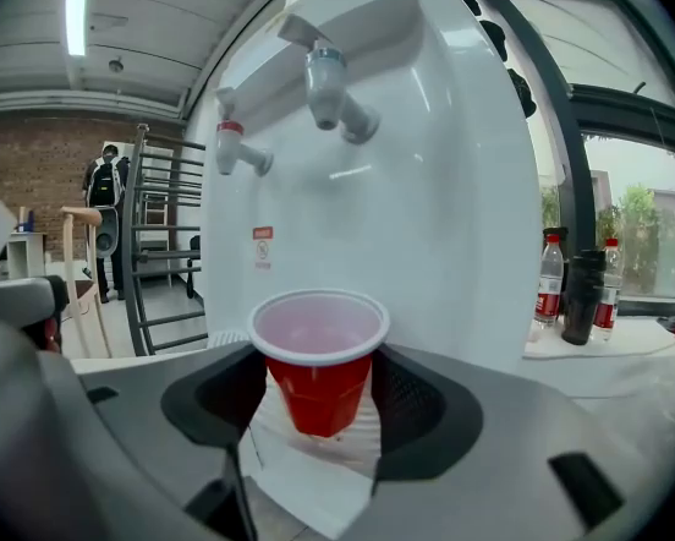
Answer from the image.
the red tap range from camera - 12.8 centimeters
